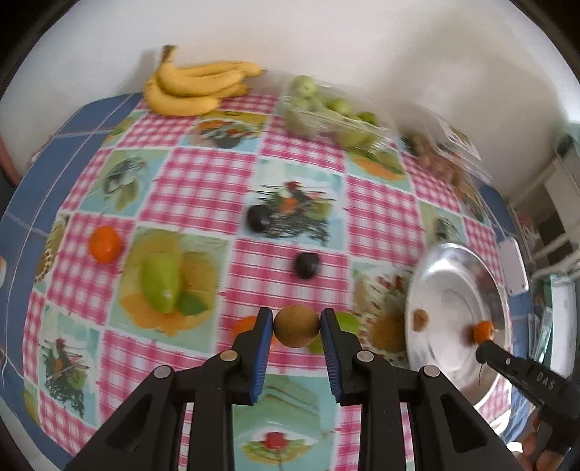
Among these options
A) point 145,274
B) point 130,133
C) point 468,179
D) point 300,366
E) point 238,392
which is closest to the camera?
point 238,392

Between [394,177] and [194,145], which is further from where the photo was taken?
[394,177]

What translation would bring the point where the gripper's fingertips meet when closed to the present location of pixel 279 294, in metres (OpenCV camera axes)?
(-0.014, 0.004, 0.083)

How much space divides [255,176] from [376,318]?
0.221 meters

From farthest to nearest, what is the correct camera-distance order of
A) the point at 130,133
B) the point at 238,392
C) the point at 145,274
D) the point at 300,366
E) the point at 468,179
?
the point at 468,179 > the point at 130,133 > the point at 300,366 > the point at 145,274 > the point at 238,392

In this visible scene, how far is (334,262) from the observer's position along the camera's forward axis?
9.38 inches

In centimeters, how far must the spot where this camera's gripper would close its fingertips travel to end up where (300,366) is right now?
9.0

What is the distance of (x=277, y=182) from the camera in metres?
0.267

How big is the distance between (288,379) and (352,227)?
0.184 meters

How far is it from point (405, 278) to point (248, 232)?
192 millimetres

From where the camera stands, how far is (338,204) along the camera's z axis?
0.272 m

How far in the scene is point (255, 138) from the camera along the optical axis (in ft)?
0.960

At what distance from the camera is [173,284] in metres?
0.172

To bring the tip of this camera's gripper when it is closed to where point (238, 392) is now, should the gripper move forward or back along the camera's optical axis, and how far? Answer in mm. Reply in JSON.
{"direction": "back", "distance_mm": 69}

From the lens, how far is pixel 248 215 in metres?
0.220

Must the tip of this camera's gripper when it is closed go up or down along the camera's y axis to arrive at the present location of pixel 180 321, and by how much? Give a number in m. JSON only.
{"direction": "down", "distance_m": 0.027}

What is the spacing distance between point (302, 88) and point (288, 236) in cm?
25.6

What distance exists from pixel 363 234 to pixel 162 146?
309mm

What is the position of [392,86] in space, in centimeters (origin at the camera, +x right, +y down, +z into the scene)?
(19.6, -33.5, 31.5)

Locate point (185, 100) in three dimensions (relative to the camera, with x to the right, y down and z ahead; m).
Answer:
(-0.180, -0.258, 0.272)

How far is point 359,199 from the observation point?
0.926 feet

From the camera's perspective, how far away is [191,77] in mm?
255

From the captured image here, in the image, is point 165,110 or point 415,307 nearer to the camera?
point 415,307

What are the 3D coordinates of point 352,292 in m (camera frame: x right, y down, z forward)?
(0.062, 0.041, 0.229)

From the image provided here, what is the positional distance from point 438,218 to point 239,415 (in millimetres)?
382

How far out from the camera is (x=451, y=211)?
12.73 inches

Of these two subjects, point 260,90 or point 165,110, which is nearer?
point 165,110
